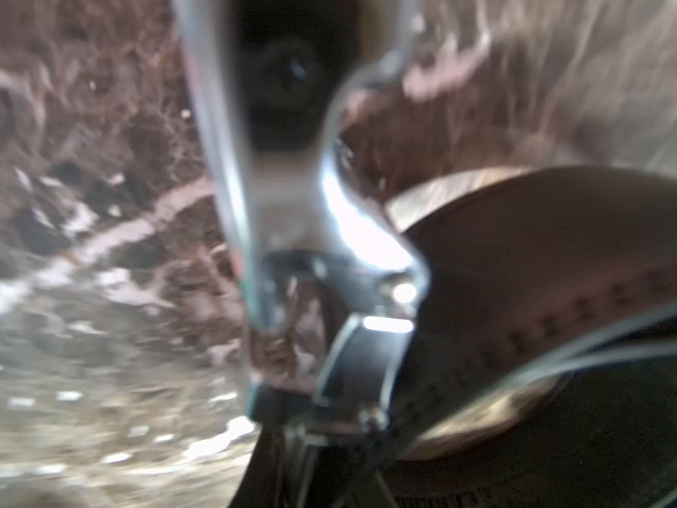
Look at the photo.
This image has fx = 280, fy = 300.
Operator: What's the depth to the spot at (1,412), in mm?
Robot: 93 millimetres.
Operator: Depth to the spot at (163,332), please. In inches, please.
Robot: 3.5 inches.
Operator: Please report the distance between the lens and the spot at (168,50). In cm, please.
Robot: 6.0 centimetres.
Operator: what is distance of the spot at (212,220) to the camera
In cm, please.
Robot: 7.7 centimetres.
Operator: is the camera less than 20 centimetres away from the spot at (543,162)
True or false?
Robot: True.
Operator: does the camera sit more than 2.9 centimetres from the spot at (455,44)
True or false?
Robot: True.
